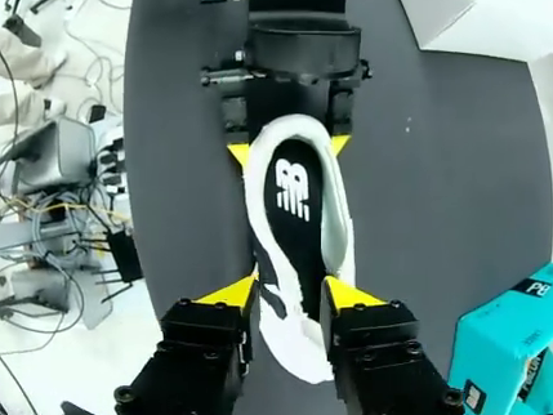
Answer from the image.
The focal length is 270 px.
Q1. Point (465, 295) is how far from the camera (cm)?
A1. 32.6 centimeters.

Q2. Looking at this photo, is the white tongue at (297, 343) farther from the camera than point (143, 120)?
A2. Nope.

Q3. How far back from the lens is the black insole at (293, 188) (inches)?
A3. 10.2 inches.

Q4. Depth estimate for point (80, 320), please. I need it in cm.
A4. 70.7 centimeters.

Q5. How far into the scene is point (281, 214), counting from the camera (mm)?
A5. 262 millimeters.

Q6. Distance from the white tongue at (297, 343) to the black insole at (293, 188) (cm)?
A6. 15.5 centimeters.

